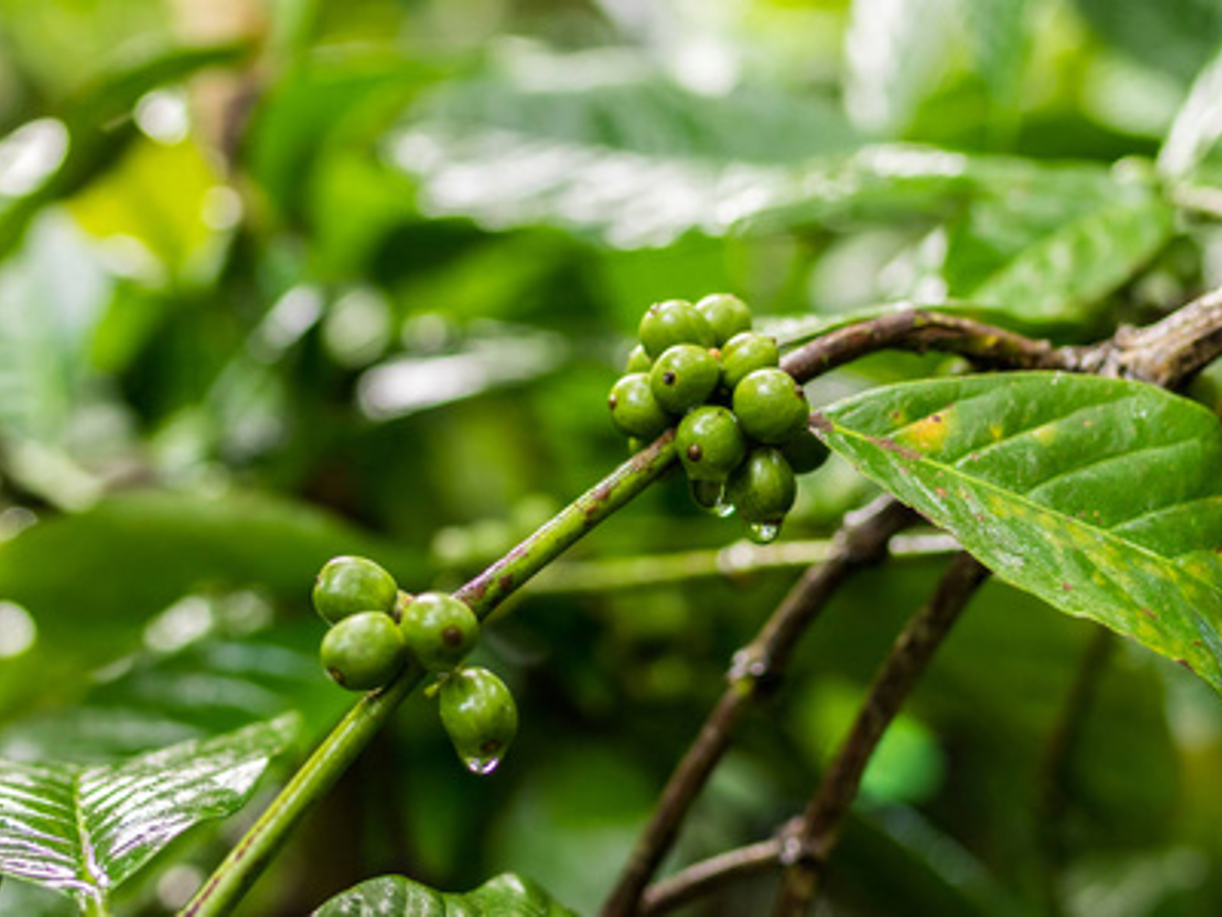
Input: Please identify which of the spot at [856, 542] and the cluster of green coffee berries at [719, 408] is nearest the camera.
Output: the cluster of green coffee berries at [719, 408]
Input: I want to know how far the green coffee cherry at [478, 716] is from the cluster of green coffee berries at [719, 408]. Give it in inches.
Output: around 2.2 inches
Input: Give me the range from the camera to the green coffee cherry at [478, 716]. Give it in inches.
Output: around 10.0 inches
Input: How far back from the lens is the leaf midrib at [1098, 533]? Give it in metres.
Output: around 0.276 metres
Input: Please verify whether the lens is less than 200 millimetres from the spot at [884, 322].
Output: no
